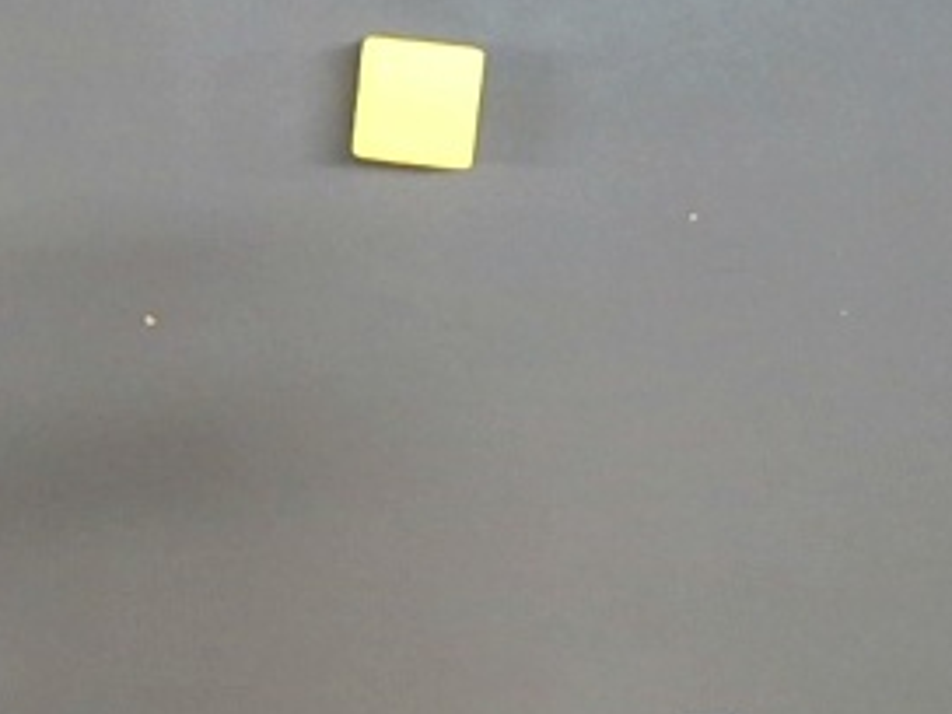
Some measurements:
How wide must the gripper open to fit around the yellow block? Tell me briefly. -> The physical width of the yellow block comes out to 0.049 m.
